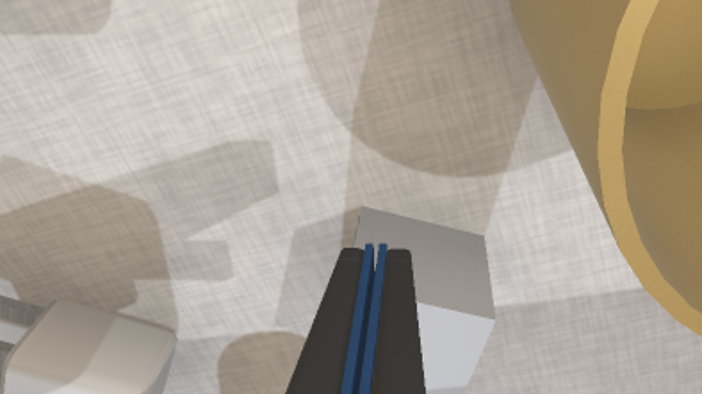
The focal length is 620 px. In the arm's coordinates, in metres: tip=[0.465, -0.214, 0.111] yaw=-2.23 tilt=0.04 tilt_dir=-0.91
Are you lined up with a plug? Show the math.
Plug: pixel (73, 373)
Spot straight below the gripper: (397, 118)
Error right in the image: about -0.102 m
Error up in the image: about -0.077 m
Image right, in the arm's axes = (cos(yaw), sin(yaw)) = (cos(-2.23), sin(-2.23)) = (-0.612, -0.790)
Image up, in the arm's axes = (-sin(yaw), cos(yaw)) = (0.790, -0.612)
Move = error right * image right + error up * image up = -0.102 * (-0.612, -0.790) + (-0.077) * (0.790, -0.612) = (0.002, 0.128) m
Target = tip + move = (0.465, -0.214) + (0.002, 0.128) = (0.467, -0.086) m
Distance to move = sqrt(0.002^2 + 0.128^2) = 0.128 m
Lined up (within 0.02 m)? 0.128 >= 0.02, so no
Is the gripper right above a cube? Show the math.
Cube: pixel (440, 298)
Spot straight below the gripper: (397, 118)
Error right in the image: about 0.014 m
Error up in the image: about -0.039 m
Image right, in the arm's axes = (cos(yaw), sin(yaw)) = (cos(-2.23), sin(-2.23)) = (-0.612, -0.790)
Image up, in the arm's axes = (-sin(yaw), cos(yaw)) = (0.790, -0.612)
Move = error right * image right + error up * image up = 0.014 * (-0.612, -0.790) + (-0.039) * (0.790, -0.612) = (-0.039, 0.013) m
Target = tip + move = (0.465, -0.214) + (-0.039, 0.013) = (0.426, -0.201) m
Distance to move = sqrt((-0.039)^2 + 0.013^2) = 0.041 m
Lined up (within 0.02 m)? 0.041 >= 0.02, so no
